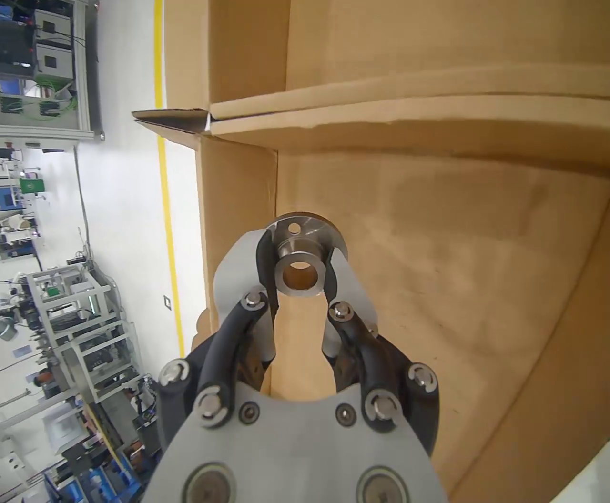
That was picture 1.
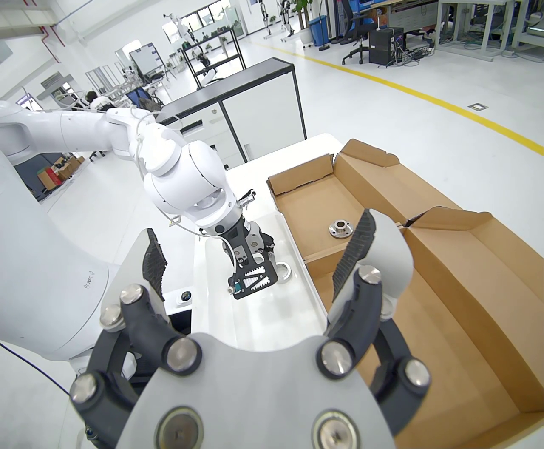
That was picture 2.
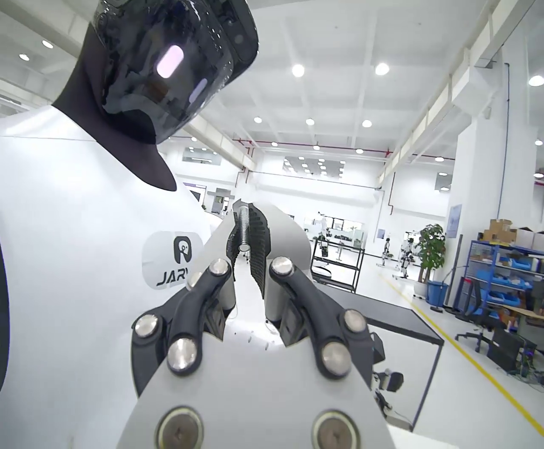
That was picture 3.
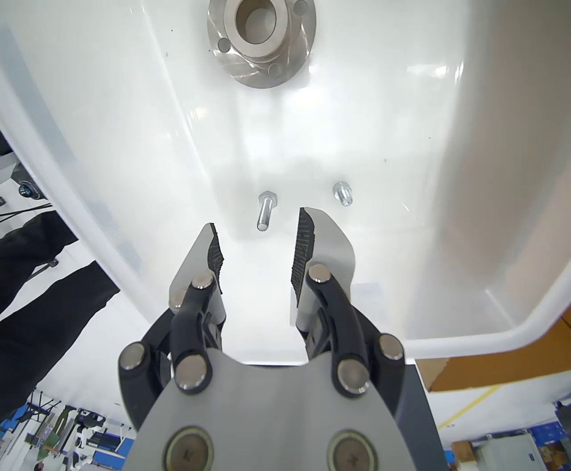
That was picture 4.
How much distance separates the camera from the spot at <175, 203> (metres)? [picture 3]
0.261

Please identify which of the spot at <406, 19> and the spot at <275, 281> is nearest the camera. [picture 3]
spot at <275, 281>

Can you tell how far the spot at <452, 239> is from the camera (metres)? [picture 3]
4.022

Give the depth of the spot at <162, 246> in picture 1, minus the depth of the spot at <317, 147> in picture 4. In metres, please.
1.751

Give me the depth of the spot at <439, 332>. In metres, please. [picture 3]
2.969

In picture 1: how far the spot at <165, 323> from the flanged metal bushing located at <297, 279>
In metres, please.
2.619

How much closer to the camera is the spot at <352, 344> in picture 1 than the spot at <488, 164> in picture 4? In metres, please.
0.033

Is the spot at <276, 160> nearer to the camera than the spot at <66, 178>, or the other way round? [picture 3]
spot at <66, 178>

